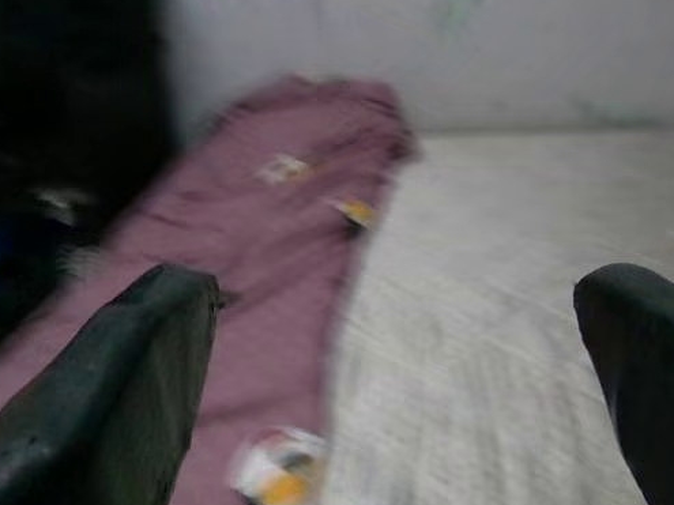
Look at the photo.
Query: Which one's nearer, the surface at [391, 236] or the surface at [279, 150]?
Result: The closer one is the surface at [391, 236].
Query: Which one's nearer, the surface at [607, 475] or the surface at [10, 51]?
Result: The closer one is the surface at [607, 475].
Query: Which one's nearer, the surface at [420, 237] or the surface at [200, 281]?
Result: The closer one is the surface at [200, 281].
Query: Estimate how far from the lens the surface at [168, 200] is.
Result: Somewhere near 99.6 cm.
